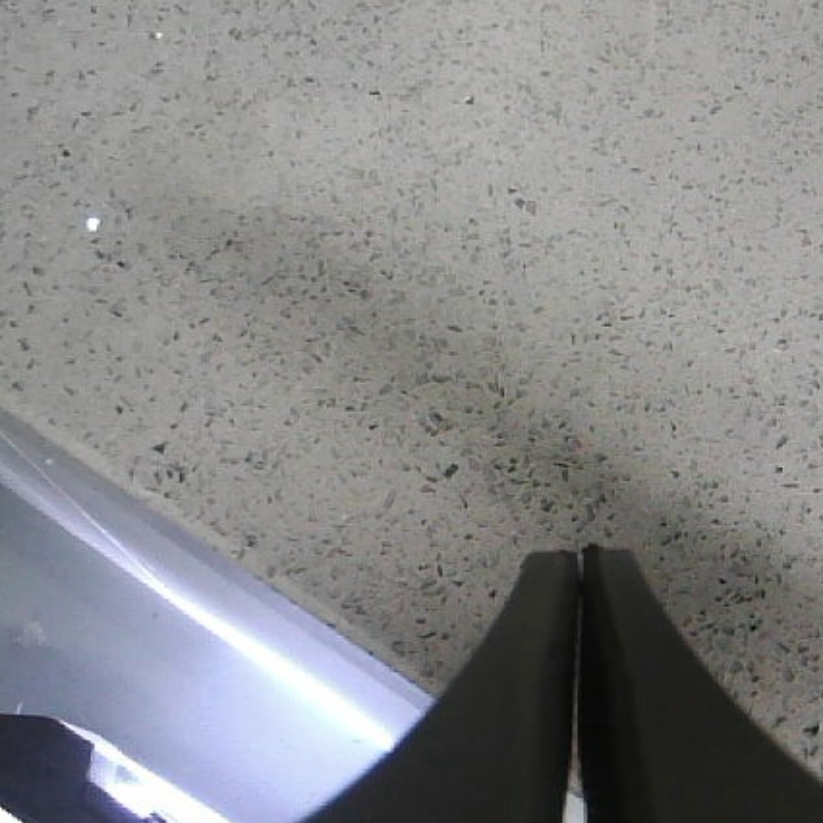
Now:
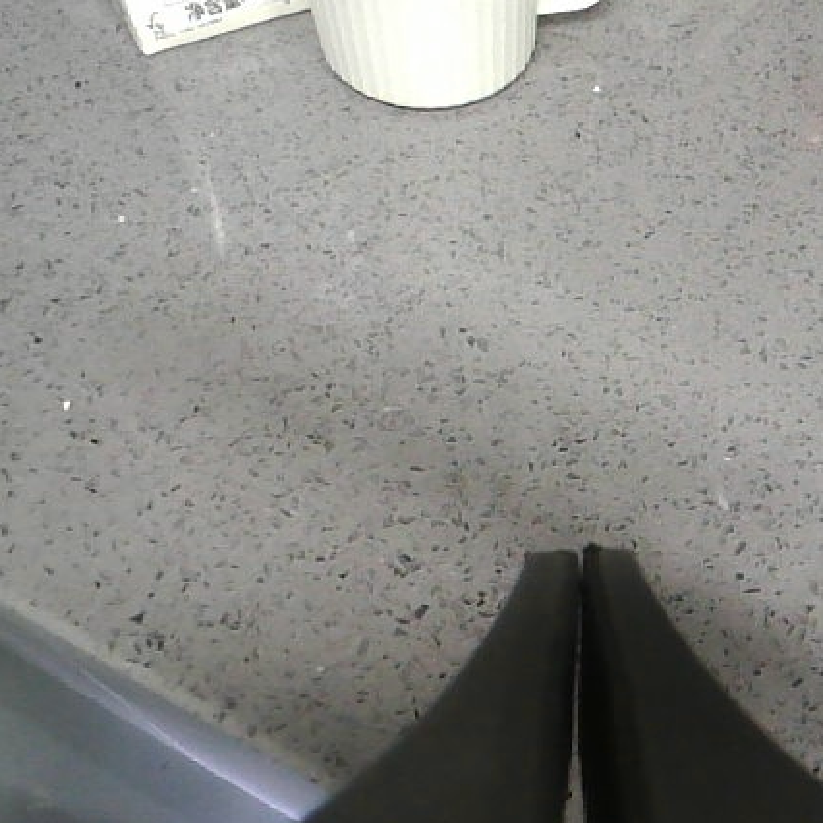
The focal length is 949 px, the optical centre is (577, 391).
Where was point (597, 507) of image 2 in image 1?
[638, 386]
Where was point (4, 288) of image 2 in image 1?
[33, 95]
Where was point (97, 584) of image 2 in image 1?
[119, 409]
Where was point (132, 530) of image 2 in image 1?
[157, 359]
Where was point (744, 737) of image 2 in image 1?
on the gripper
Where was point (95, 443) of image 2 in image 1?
[122, 266]
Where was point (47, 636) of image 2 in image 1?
[64, 457]
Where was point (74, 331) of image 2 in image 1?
[104, 148]
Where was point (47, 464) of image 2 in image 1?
[71, 282]
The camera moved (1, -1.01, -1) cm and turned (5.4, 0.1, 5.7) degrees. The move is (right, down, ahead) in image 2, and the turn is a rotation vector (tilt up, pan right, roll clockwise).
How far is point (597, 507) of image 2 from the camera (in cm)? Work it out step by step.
Same point in image 1: (638, 386)
Lens distortion: small
Corrected for the turn = (638, 386) rotated by (-5.4, -0.1, -5.7) degrees = (640, 470)
Disparity in x = 640 - 597 = 43 px
Pixels from centre = 640 - 577 = 63 px
Depth = (focal length · move right - pixels from centre · move ahead) / disparity = (949 · 1 - 63 · (-1)) / 43 = (949 - (-63)) / 43 = 1012 / 43 = 23.5 cm
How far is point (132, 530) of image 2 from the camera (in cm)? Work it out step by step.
Same point in image 1: (157, 359)
Lens distortion: small
Corrected for the turn = (157, 359) rotated by (-5.4, -0.1, -5.7) degrees = (157, 491)
Disparity in y = 491 - 530 = -39 px
Pixels from centre = 491 - 391 = 100 px
Depth = (focal length · move down - pixels from centre · move ahead) / disparity = (949 · (-1.01) - 100 · (-1)) / (-39) = (-958.49 - (-100)) / (-39) = -858.49 / (-39) = 22.0 cm
